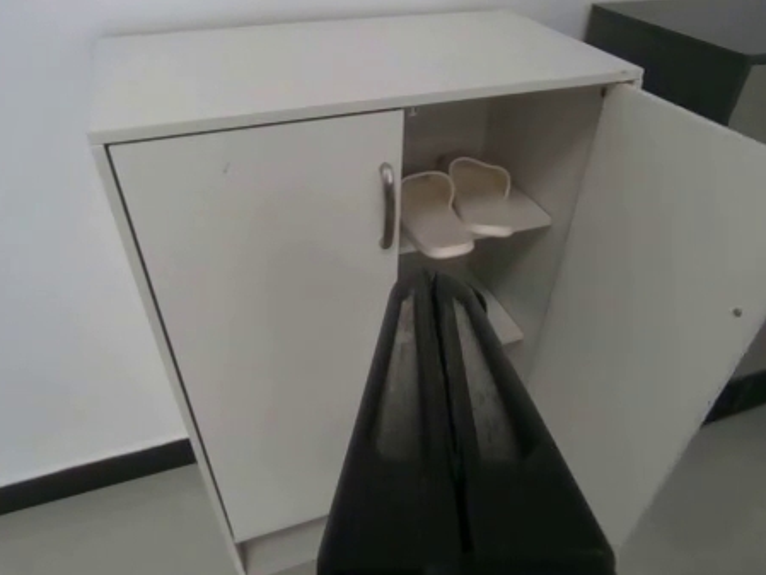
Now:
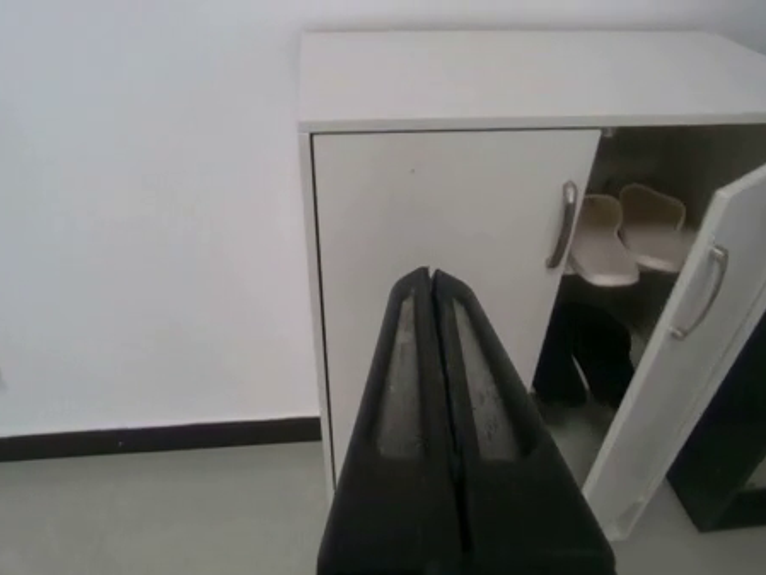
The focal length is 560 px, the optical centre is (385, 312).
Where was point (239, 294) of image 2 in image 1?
[90, 322]
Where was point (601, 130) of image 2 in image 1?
[404, 110]
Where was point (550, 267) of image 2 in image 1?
[384, 247]
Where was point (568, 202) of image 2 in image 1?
[388, 183]
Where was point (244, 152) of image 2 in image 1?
[63, 172]
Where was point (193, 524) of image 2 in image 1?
[84, 574]
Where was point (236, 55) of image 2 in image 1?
[30, 69]
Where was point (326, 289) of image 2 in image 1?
[161, 302]
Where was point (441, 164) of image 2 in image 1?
[252, 161]
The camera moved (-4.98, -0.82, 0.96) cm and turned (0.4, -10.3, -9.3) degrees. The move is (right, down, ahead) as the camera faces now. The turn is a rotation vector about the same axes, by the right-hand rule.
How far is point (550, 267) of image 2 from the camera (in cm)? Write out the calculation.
In image 1: (384, 247)
Lens distortion: small
Corrected for the turn = (384, 247) rotated by (-0.4, 10.3, 9.3) degrees = (496, 259)
Parallax in x = 496 - 550 = -54 px
Pixels from centre = 496 - 385 = 111 px
Depth = (focal length * move right - pixels from centre * move ahead) / parallax = (560 * (-4.98) - 111 * 0.96) / (-54) = (-2788.8 - 106.56) / (-54) = -2895.36 / (-54) = 53.6 cm
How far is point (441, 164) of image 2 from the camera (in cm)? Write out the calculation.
In image 1: (252, 161)
Lens distortion: small
Corrected for the turn = (252, 161) rotated by (-0.4, 10.3, 9.3) degrees = (380, 157)
Parallax in x = 380 - 441 = -61 px
Pixels from centre = 380 - 385 = -5 px
Depth = (focal length * move right - pixels from centre * move ahead) / parallax = (560 * (-4.98) - (-5) * 0.96) / (-61) = (-2788.8 - (-4.8)) / (-61) = -2784 / (-61) = 45.6 cm
